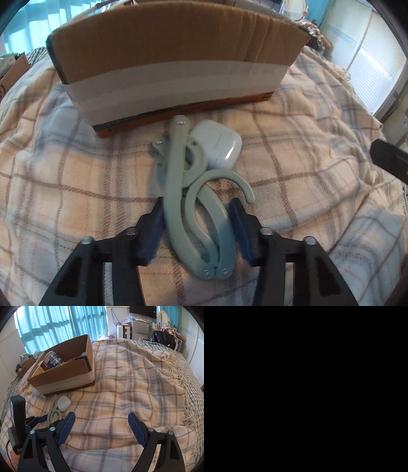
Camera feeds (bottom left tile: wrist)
Q: Where along the depth axis is the spot at (152, 397), counting from the camera?
(A) 180.0 cm (B) 39.2 cm (C) 18.3 cm (D) 84.0 cm
A: (C)
Q: Determine the distance from the spot at (66, 404) to the case at pixel (63, 403). I need it in cm.
A: 0.8 cm
Q: Now determine: the case at pixel (63, 403) or the spot at (123, 348), which is farther from the camera?
(A) the spot at (123, 348) (B) the case at pixel (63, 403)
A: (A)
Q: Tell me how far into the scene the spot at (109, 327) sits, measured from the camera.
(A) 151.4 cm (B) 72.2 cm
A: (A)
Q: Say the depth of the spot at (79, 390).
(A) 24.3 cm (B) 38.2 cm
A: (A)
